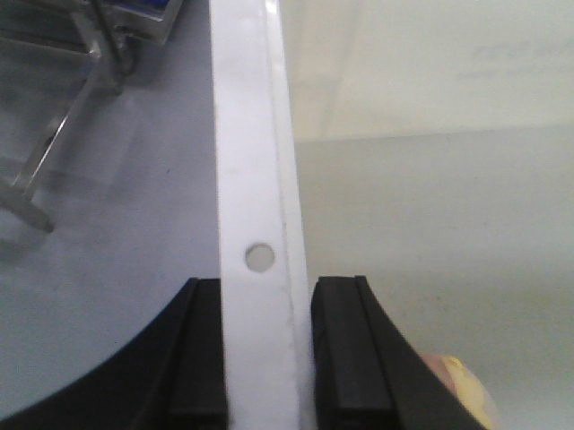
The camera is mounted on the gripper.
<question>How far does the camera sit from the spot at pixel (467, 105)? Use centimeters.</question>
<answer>About 32.0cm from the camera.</answer>
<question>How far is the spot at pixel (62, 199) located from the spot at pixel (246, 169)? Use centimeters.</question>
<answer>The distance is about 129.2cm.</answer>
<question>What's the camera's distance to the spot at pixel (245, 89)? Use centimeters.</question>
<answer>11.4cm.</answer>
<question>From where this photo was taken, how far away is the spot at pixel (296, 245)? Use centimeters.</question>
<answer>Approximately 10.6cm.</answer>
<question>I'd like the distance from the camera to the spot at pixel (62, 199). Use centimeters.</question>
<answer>Its depth is about 125.2cm.</answer>
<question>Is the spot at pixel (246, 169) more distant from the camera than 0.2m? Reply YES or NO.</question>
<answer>NO</answer>
